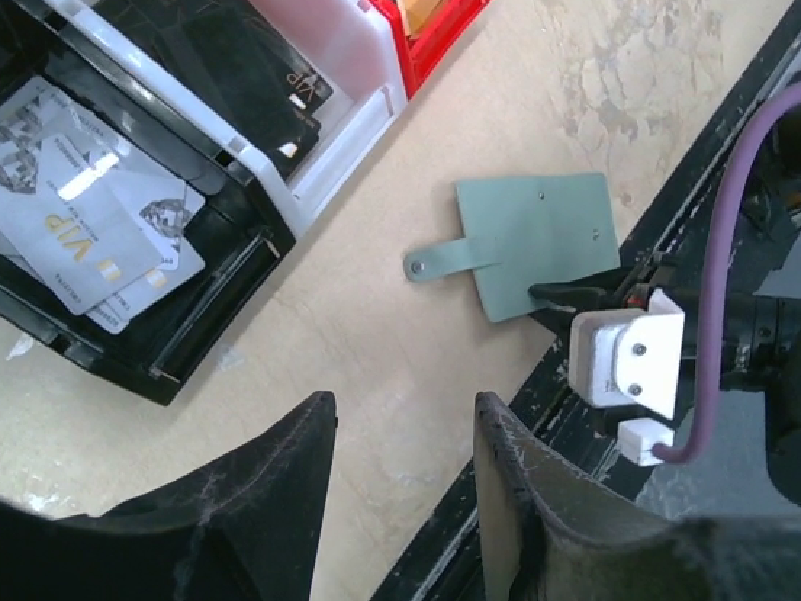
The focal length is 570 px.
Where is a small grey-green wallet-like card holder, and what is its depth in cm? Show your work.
Location: (536, 230)
Endpoints: (506, 177), (515, 315)
Size in the image = √((515 - 506)² + (315 - 177)²) = 138 px
Physical size ≈ 10.6 cm
Depth = focal length × physical size / size in the image = 570 × 10.6 / 138 = 43.8 cm
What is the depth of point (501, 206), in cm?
42.7
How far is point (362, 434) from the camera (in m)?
0.384
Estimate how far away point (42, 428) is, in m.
0.305
